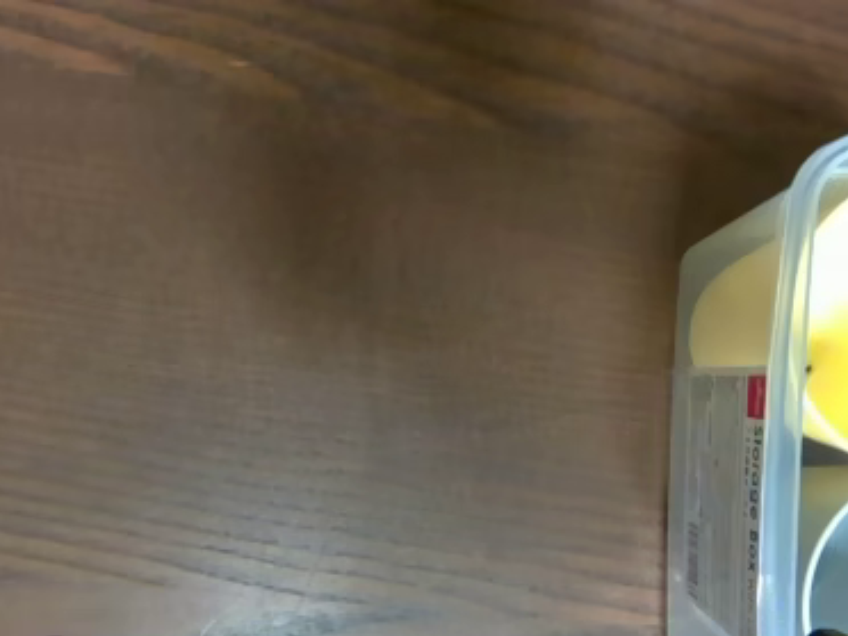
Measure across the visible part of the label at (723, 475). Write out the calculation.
Physical size ≈ 7.9 cm
Edges: (718, 627), (727, 369)
Size in pixels = √((727 − 718)² + (627 − 369)²) = 258 px
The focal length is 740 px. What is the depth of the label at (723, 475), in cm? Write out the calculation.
Distance from the camera = focal length × physical size ÷ size in pixels = 740 × 7.9 ÷ 258 = 22.7 cm
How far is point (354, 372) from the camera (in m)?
0.27
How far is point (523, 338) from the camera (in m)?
0.28
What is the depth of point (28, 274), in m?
0.26
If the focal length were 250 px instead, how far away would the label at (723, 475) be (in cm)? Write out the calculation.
Distance from the camera = focal length × physical size ÷ size in pixels = 250 × 7.9 ÷ 258 = 7.7 cm
